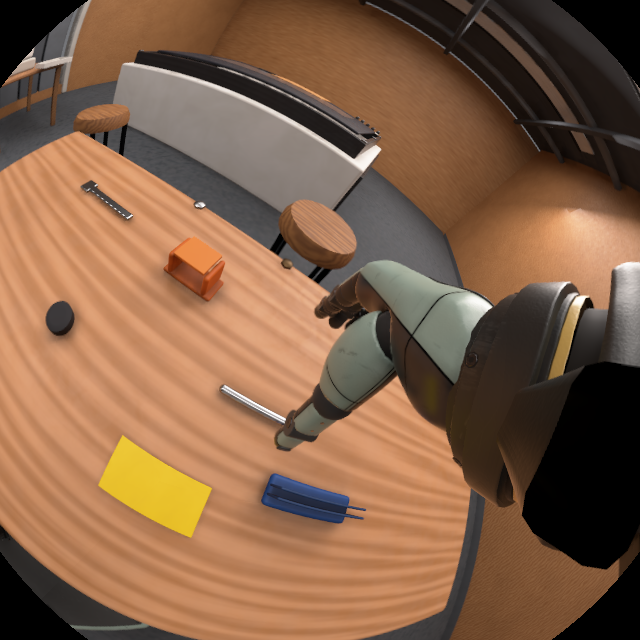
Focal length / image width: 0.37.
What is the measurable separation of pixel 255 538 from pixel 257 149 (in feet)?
6.635

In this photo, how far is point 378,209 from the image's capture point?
318.9cm

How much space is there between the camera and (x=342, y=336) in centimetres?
10.0

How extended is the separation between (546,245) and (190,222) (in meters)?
4.032

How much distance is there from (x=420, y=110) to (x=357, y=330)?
6.029 metres

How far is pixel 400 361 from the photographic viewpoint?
74 mm

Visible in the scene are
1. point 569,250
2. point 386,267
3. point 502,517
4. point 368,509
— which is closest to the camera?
point 386,267

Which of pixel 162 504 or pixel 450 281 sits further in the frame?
pixel 450 281

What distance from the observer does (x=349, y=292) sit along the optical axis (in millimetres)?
156

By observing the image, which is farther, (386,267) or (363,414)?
(363,414)

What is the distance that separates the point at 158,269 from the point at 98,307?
120mm

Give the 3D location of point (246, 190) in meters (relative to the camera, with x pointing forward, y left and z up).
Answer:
(1.713, 0.611, 1.076)

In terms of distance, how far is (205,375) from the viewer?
297 millimetres

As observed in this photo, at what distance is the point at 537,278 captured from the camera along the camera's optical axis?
86.43 inches

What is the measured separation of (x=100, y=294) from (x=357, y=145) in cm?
170.1

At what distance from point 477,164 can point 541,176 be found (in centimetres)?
162.1

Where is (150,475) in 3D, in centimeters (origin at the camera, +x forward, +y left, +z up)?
(18.9, 20.2, -18.5)

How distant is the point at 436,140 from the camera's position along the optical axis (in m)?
3.797

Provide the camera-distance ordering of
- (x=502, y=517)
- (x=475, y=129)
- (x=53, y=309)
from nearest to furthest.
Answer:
(x=53, y=309) < (x=502, y=517) < (x=475, y=129)

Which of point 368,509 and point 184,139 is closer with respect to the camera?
point 368,509

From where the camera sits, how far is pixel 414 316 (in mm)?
72

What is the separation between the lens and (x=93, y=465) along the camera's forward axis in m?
0.151

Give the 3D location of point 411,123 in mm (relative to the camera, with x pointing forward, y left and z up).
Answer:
(3706, -2014, 4326)
